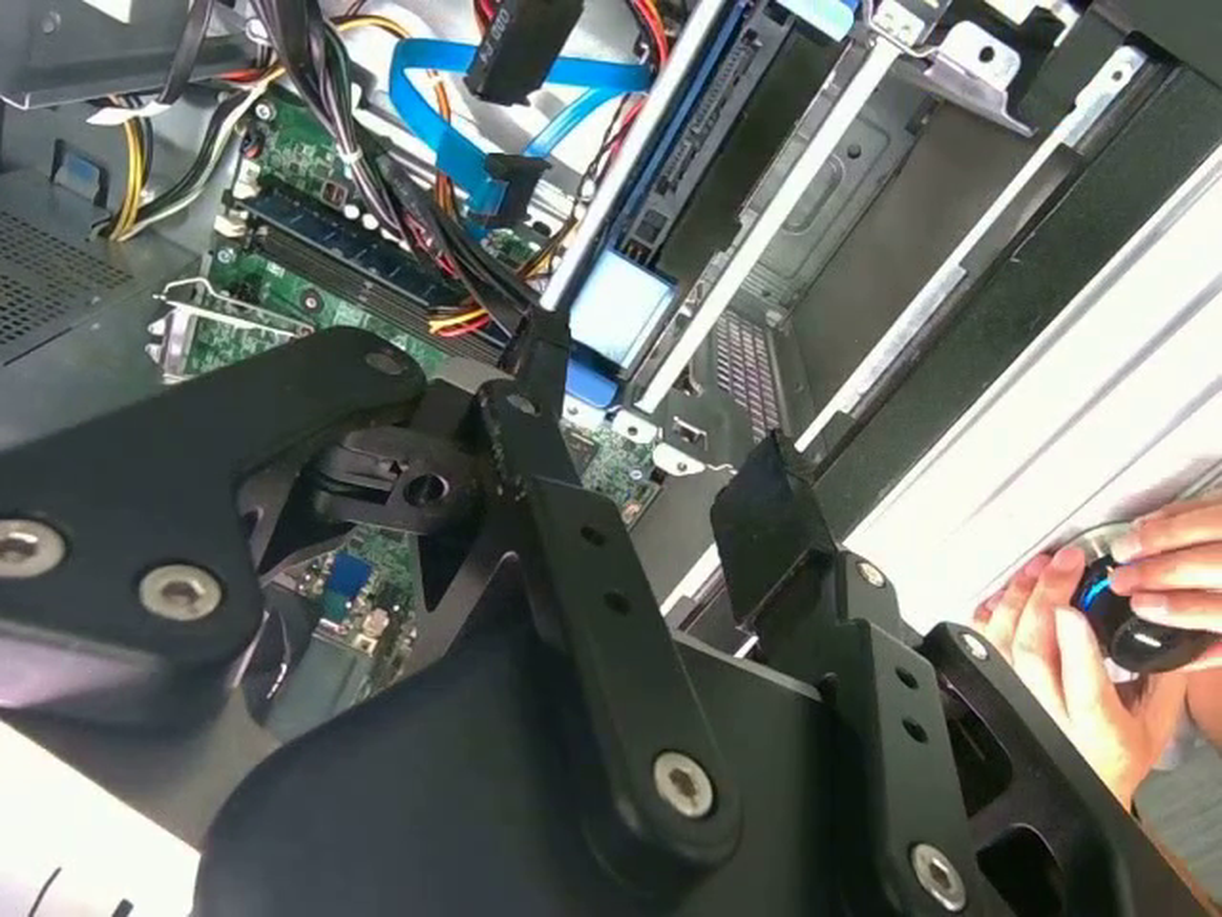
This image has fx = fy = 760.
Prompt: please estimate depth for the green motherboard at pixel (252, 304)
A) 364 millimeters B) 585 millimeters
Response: A) 364 millimeters

